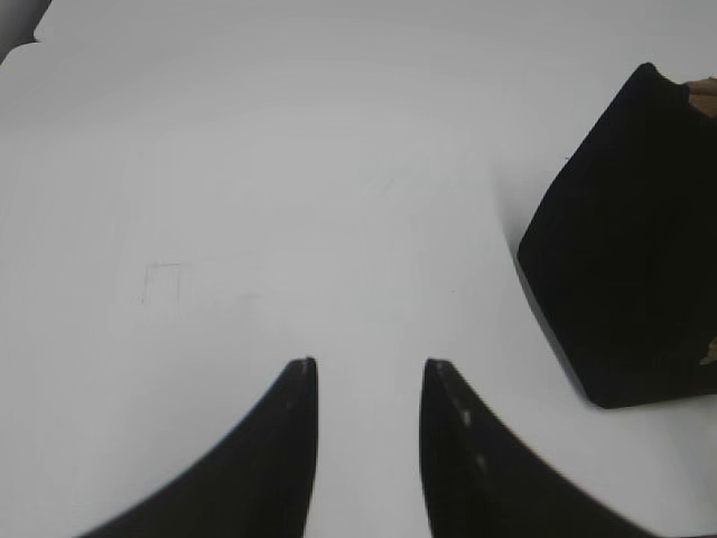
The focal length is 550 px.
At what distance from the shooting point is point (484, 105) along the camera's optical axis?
488 millimetres

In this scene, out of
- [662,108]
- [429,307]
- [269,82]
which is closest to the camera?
[662,108]

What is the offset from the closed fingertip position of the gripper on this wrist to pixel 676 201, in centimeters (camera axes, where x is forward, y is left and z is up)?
(12.4, -13.6, 5.5)

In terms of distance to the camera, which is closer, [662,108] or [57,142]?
[662,108]

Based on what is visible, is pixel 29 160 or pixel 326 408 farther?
pixel 29 160

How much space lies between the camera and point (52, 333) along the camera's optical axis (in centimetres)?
31.1

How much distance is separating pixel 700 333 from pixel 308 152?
289 mm

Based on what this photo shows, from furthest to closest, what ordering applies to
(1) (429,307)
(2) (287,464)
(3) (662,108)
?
(1) (429,307)
(3) (662,108)
(2) (287,464)

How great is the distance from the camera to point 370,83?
50.2 cm

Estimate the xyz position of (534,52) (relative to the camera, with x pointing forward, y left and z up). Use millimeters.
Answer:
(557, -174, 203)

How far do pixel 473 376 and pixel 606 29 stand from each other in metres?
0.465

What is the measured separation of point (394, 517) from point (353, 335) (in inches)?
3.94

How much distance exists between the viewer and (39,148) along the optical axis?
41.3 cm

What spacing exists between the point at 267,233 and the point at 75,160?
16.0 centimetres

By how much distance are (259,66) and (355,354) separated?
31.4 centimetres

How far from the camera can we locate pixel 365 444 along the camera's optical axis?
0.283 m

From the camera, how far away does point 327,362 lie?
311mm

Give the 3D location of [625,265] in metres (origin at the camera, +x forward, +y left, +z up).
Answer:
(0.275, -0.131, -0.006)

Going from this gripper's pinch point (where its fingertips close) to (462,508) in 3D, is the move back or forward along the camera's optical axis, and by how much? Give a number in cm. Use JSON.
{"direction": "back", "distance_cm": 3.8}

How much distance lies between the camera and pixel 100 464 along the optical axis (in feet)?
0.875

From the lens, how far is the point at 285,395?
0.098 meters

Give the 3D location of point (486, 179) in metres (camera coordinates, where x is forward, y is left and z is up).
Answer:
(0.422, -0.096, 0.056)

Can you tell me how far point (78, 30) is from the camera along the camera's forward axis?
20.90 inches

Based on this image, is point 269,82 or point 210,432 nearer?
point 210,432

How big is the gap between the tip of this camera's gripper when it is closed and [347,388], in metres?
0.187

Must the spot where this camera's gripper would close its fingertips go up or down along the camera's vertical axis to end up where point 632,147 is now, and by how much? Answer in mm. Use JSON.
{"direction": "up", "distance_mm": 83}

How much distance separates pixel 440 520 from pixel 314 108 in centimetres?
41.4
